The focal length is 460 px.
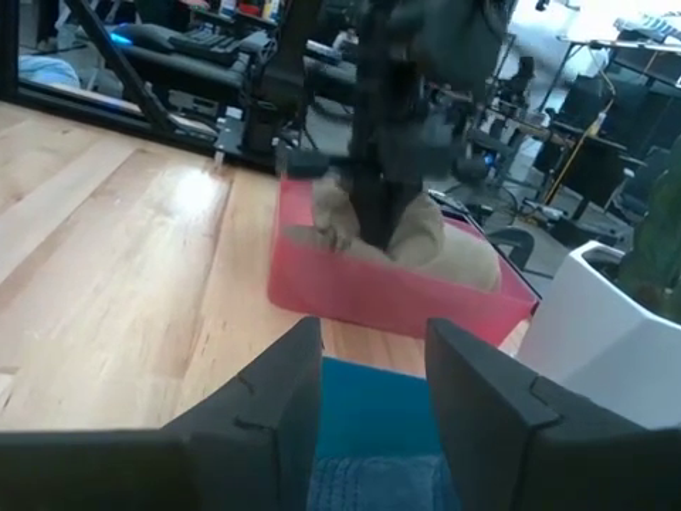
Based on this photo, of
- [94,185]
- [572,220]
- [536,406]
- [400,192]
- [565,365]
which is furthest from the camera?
[572,220]

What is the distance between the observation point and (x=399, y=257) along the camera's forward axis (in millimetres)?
409

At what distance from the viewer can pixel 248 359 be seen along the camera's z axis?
34.2cm

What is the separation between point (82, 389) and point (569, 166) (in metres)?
4.193

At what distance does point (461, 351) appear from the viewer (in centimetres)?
8.6

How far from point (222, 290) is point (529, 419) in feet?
1.211

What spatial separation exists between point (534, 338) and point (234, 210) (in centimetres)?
36.0

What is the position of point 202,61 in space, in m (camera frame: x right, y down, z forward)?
(-0.312, -0.437, 1.030)

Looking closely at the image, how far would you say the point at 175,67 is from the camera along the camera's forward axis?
0.966 meters

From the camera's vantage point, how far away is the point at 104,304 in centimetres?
34.2

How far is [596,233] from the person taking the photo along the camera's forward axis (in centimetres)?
364.4

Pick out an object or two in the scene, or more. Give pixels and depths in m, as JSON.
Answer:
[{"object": "hat", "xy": [451, 253], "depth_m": 0.450}]

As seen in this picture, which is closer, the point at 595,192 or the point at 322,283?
the point at 322,283

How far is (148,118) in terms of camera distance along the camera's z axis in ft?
2.206

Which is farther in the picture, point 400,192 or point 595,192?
point 595,192

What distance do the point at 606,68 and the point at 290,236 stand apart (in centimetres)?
461.5

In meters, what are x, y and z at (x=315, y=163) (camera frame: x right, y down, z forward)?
(-0.019, -0.072, 0.360)

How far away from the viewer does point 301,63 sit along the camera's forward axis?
639 mm
